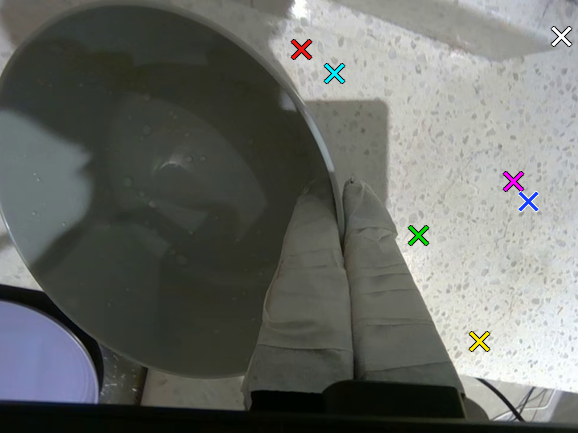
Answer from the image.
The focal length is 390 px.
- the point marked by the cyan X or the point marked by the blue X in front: point marked by the cyan X
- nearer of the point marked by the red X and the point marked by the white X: point marked by the white X
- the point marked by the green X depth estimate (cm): 20.7
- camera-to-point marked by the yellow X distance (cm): 22.8
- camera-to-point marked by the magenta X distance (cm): 20.4
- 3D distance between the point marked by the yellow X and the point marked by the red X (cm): 19.2
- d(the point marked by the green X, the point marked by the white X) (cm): 10.6
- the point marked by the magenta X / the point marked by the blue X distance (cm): 1.6
